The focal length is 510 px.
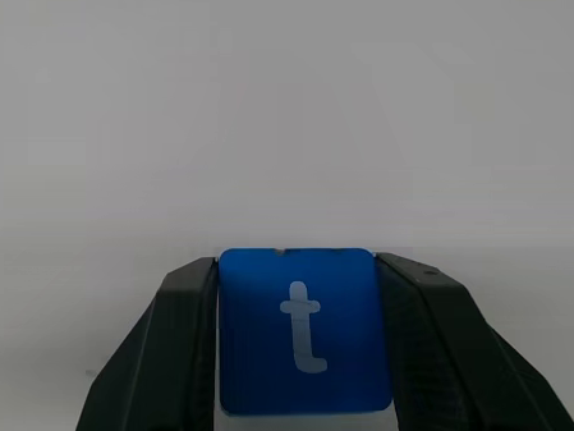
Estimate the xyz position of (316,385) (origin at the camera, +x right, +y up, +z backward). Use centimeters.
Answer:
(0.5, -3.1, -9.1)

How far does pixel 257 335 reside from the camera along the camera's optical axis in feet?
0.304

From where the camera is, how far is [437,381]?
0.225 feet

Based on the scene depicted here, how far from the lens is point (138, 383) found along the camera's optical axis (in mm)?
61

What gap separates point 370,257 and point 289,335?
2.2cm

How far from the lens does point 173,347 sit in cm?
6.5

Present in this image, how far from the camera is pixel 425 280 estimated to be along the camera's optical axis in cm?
8.0

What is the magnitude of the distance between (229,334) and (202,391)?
0.025 metres

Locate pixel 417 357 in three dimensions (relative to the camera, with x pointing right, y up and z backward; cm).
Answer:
(1.9, -2.1, -7.6)

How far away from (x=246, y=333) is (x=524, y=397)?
4.7 cm

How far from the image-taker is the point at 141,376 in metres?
0.062

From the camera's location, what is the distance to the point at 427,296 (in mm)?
76

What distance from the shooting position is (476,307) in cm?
7.4

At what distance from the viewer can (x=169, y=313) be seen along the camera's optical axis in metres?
0.071

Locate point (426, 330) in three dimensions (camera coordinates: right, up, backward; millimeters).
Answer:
(19, -16, -72)
